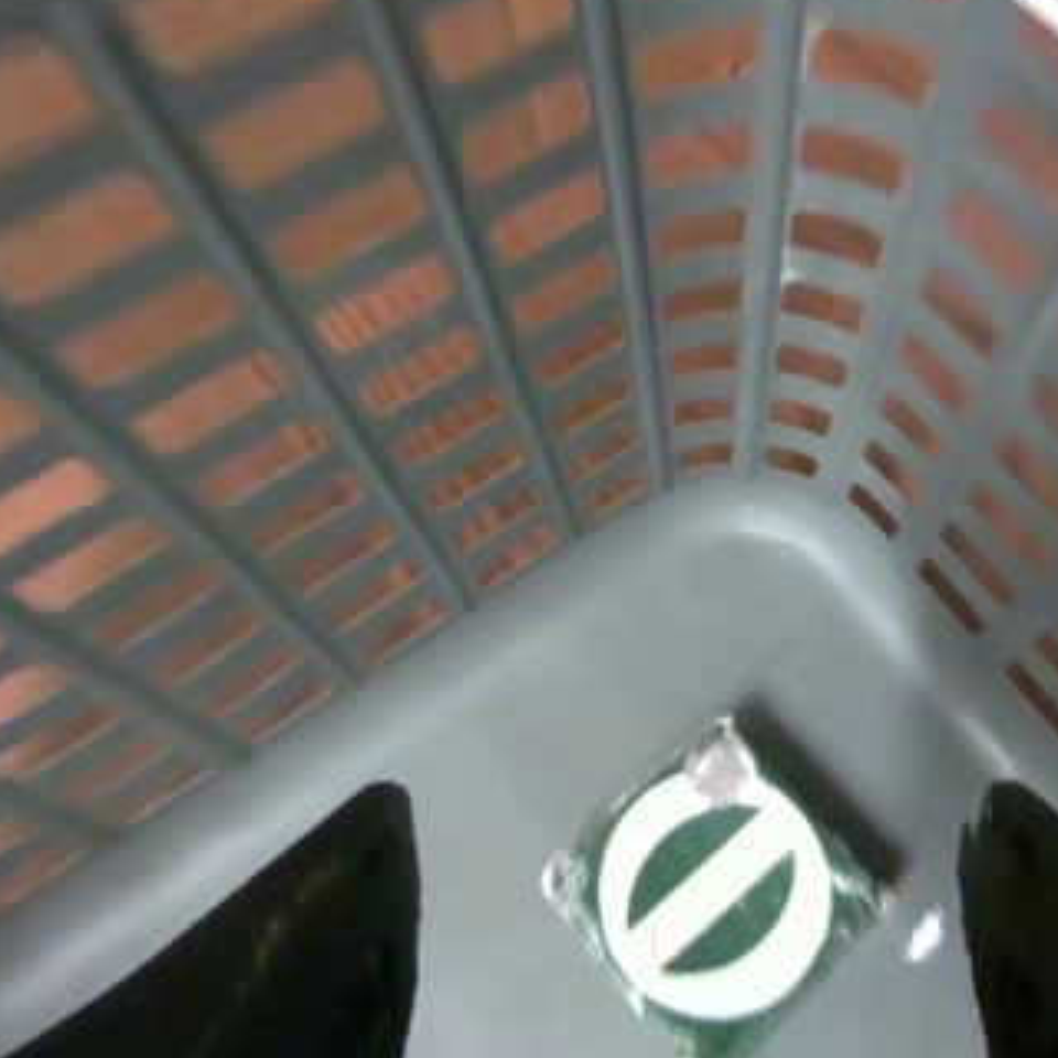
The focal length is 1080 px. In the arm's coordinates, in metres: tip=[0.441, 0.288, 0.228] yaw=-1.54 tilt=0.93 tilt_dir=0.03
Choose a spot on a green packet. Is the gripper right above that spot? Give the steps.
Green packet: pixel (715, 894)
Going straight down, the gripper lands at: (675, 955)
Gap right in the image ~ 0.009 m
Gap up in the image ~ 0.014 m
Image right, in the arm's axes = (cos(yaw), sin(yaw)) = (cos(-1.54), sin(-1.54)) = (0.031, -1.000)
Image up, in the arm's axes = (-sin(yaw), cos(yaw)) = (1.000, 0.031)
Move = gap right * image right + gap up * image up = 0.009 * (0.031, -1.000) + 0.014 * (1.000, 0.031) = (0.014, -0.009) m
Target = tip + move = (0.441, 0.288) + (0.014, -0.009) = (0.455, 0.279) m
Distance to move = sqrt(0.014**2 + (-0.009)**2) = 0.017 m
Lined up (within 0.02 m)? 0.017 < 0.02, so yes
